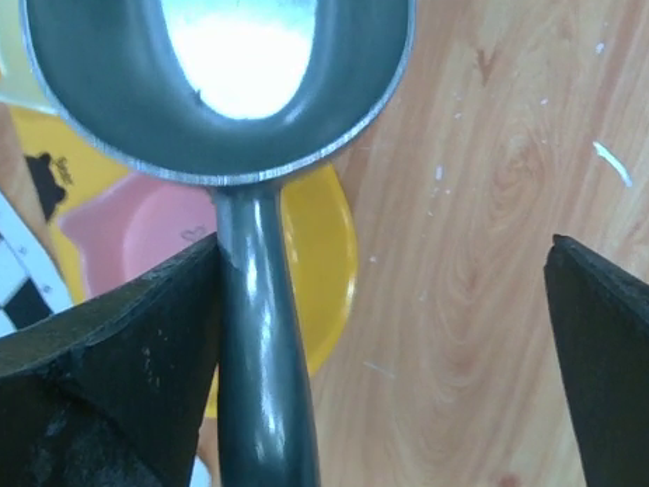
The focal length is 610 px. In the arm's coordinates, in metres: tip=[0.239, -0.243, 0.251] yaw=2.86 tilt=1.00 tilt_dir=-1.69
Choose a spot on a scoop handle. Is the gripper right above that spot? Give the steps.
Scoop handle: at (264, 397)
Where the gripper would land: (482, 237)
Gap right in the picture ≈ -0.018 m
Gap up in the picture ≈ -0.030 m
Picture right, in the arm's axes = (cos(yaw), sin(yaw)) = (cos(2.86), sin(2.86)) = (-0.961, 0.278)
Picture up, in the arm's axes = (-sin(yaw), cos(yaw)) = (-0.278, -0.961)
Move = gap right * picture right + gap up * picture up = -0.018 * (-0.961, 0.278) + (-0.030) * (-0.278, -0.961) = (0.026, 0.024) m
New position = tip + move = (0.239, -0.243) + (0.026, 0.024) = (0.265, -0.219) m
Distance to move = sqrt(0.026^2 + 0.024^2) = 0.035 m
Lined up (within 0.02 m)? 0.035 >= 0.02, so no
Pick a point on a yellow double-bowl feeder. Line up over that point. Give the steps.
Yellow double-bowl feeder: at (126, 218)
Where the gripper would land: (482, 237)
Gap right in the picture ≈ -0.231 m
Gap up in the picture ≈ 0.009 m
Picture right, in the arm's axes = (cos(yaw), sin(yaw)) = (cos(2.86), sin(2.86)) = (-0.961, 0.278)
Picture up, in the arm's axes = (-sin(yaw), cos(yaw)) = (-0.278, -0.961)
Move = gap right * picture right + gap up * picture up = -0.231 * (-0.961, 0.278) + 0.009 * (-0.278, -0.961) = (0.219, -0.073) m
New position = tip + move = (0.239, -0.243) + (0.219, -0.073) = (0.458, -0.316) m
Distance to move = sqrt(0.219^2 + (-0.073)^2) = 0.231 m
Already lined up (within 0.02 m)? 0.231 >= 0.02, so no
